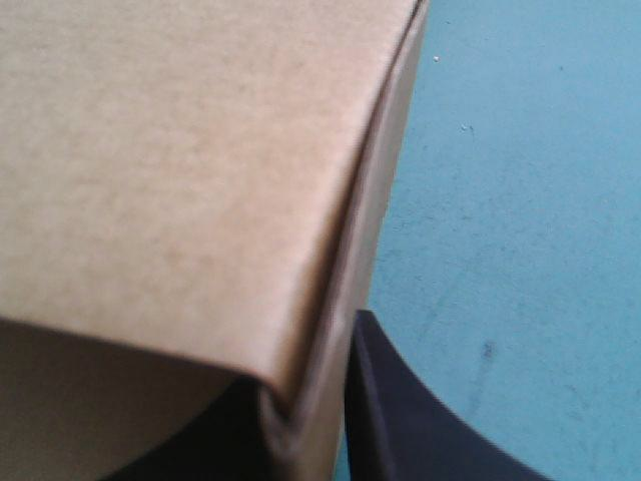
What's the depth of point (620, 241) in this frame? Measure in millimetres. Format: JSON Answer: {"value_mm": 262}
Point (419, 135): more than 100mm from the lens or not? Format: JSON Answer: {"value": true}
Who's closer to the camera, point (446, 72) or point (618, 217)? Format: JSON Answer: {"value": "point (618, 217)"}
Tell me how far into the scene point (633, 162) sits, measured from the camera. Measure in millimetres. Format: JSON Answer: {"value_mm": 287}
